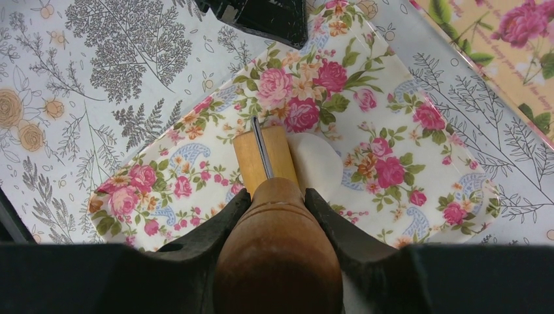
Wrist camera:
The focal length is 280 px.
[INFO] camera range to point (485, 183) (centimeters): 21.1
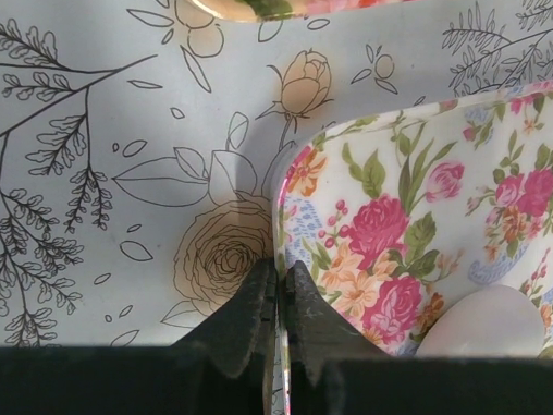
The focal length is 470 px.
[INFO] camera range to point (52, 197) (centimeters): 11.3
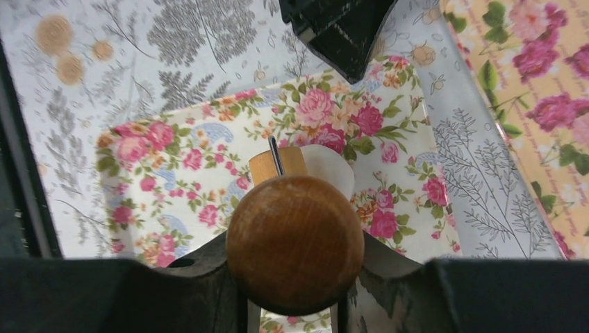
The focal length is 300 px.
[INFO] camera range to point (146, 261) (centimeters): 28.2
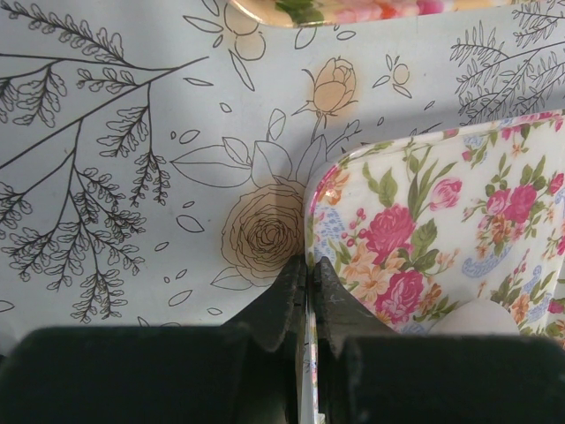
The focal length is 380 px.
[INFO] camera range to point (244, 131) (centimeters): 12.3
